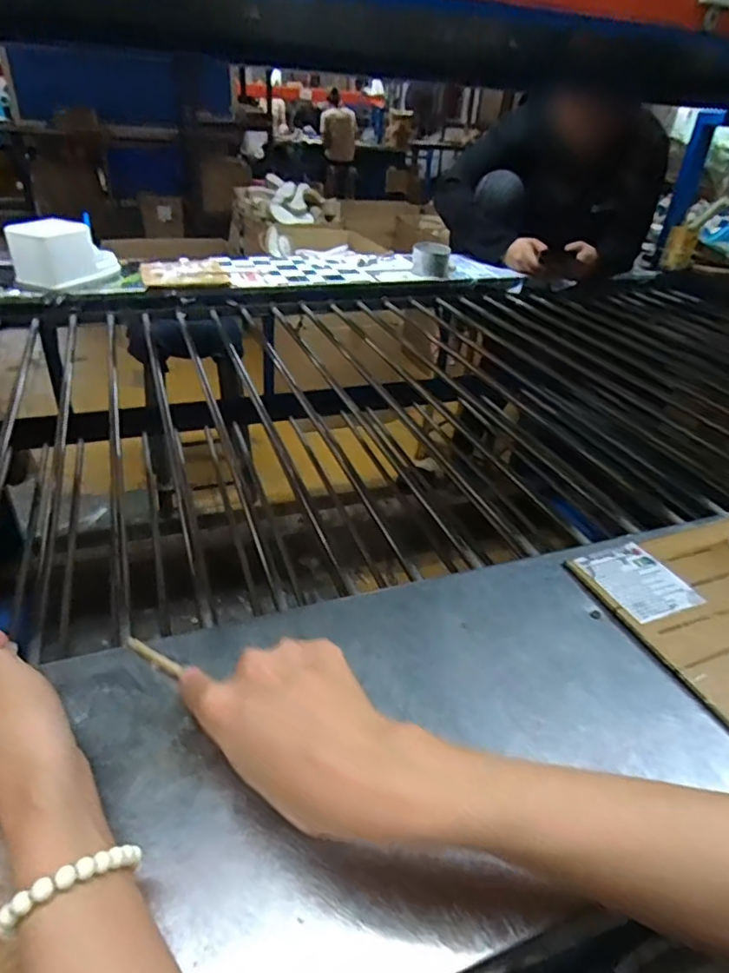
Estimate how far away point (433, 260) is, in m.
1.331
